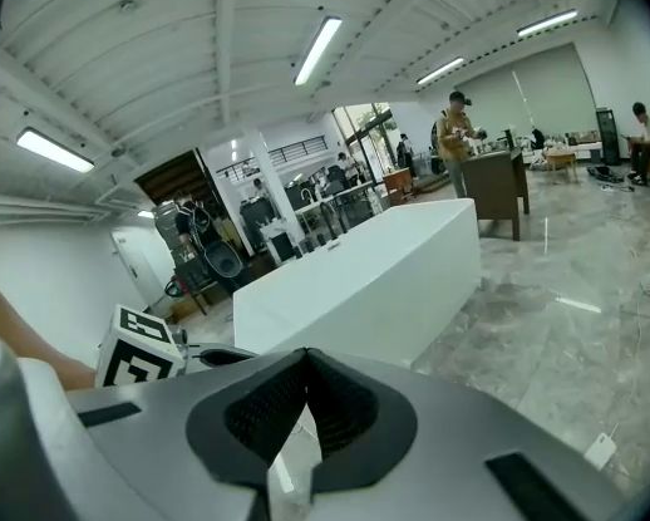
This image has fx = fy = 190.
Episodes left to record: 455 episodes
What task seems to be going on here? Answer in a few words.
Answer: Possibly handling or testing a hand-held gripper.
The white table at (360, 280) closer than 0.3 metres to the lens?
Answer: no
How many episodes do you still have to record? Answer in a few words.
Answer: 455 episodes
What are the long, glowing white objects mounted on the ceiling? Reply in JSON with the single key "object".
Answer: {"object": "ceiling lights"}
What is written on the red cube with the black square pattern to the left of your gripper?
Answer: The cube with the black square pattern is white rather than red, and it shows marker patterns rather than writing.
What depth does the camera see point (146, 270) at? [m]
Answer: 3.88
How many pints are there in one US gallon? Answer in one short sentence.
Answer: There are 8 US pints in one US gallon.
